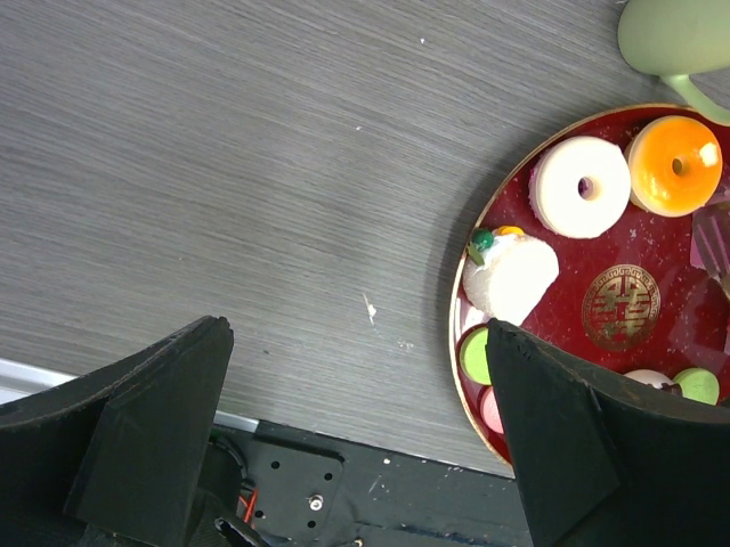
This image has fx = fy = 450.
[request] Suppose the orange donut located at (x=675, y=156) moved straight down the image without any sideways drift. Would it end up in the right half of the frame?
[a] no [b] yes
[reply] [b]
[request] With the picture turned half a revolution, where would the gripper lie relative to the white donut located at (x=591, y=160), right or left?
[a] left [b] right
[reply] [b]
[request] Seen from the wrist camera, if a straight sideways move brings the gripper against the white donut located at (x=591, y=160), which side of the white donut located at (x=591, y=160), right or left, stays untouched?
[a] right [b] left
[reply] [a]
